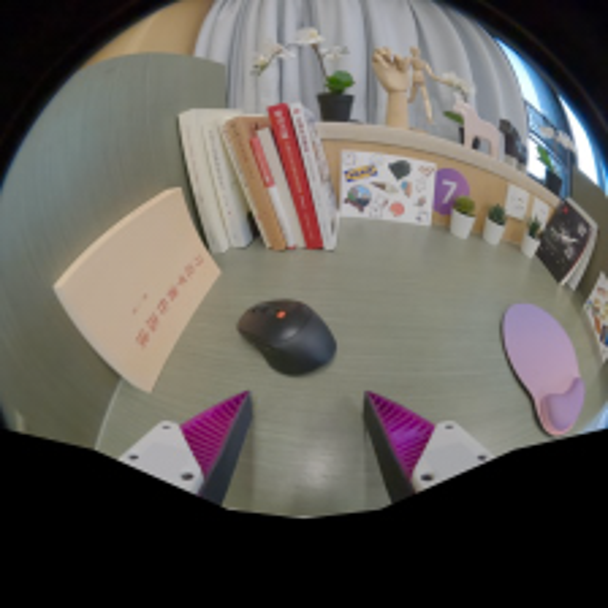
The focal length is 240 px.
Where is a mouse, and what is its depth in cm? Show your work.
Position in the image: (294, 340)
Edges: (265, 356), (313, 312)
Size in pixels = √((313 - 265)² + (356 - 312)²) = 65 px
True size ≈ 6.2 cm
Depth = focal length · true size / size in pixels = 240 · 6.2 / 65 = 22.9 cm
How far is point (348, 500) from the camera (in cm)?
13.1
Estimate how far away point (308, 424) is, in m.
0.18
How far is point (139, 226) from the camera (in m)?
0.21
